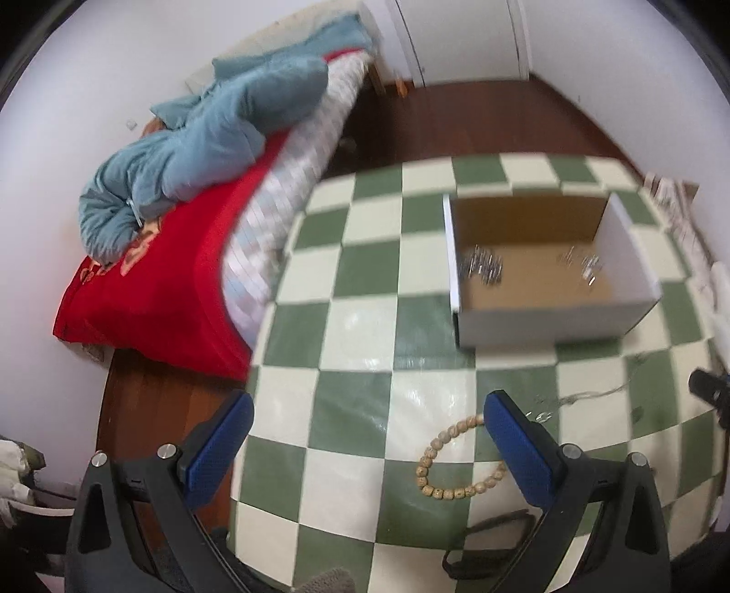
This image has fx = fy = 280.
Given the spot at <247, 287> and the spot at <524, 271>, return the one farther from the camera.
spot at <247, 287>

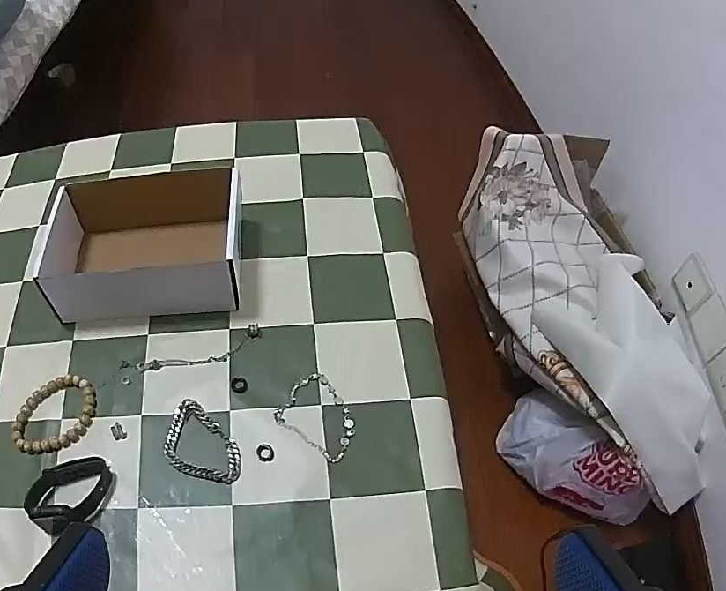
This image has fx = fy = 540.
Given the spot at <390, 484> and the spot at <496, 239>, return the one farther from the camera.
spot at <496, 239>

